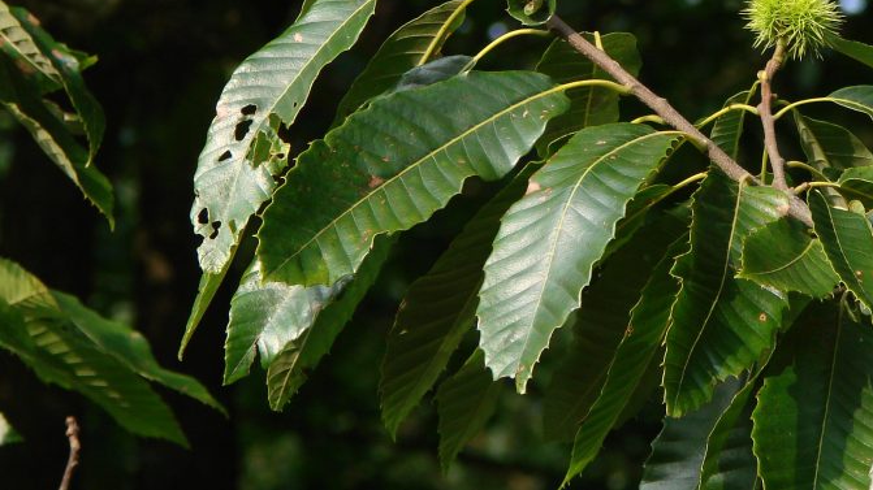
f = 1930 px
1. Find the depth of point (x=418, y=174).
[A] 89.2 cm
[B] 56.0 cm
A
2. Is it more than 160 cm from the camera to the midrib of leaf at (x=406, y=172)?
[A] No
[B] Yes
A
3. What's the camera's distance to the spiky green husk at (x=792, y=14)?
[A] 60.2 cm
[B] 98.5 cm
B
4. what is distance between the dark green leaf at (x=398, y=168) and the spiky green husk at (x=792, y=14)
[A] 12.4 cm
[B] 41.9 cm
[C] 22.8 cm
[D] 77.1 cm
C
